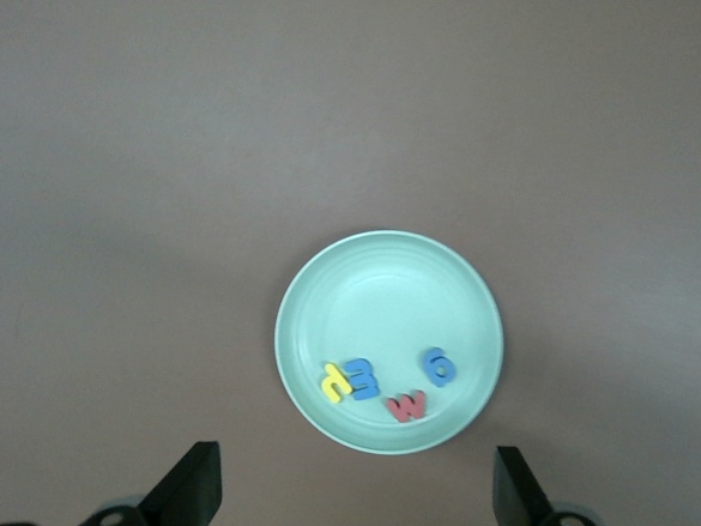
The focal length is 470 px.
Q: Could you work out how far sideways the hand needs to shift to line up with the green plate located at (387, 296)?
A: Estimate: 1.0 cm to the right.
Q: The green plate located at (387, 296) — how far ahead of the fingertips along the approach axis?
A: 26.7 cm ahead.
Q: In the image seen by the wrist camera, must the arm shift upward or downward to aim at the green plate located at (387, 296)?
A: Go up.
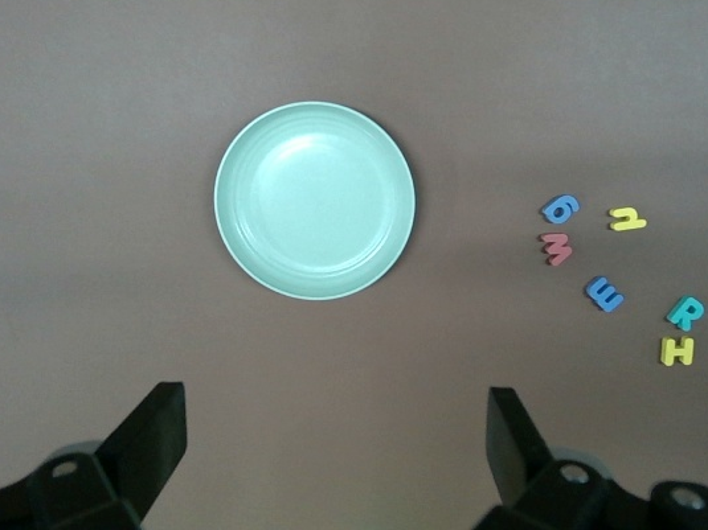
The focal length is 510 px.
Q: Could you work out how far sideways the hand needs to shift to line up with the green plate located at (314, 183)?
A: Estimate: 4.7 cm to the left.
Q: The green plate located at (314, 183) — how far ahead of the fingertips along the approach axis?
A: 36.9 cm ahead.
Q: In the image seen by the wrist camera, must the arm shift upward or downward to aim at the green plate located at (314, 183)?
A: Go up.
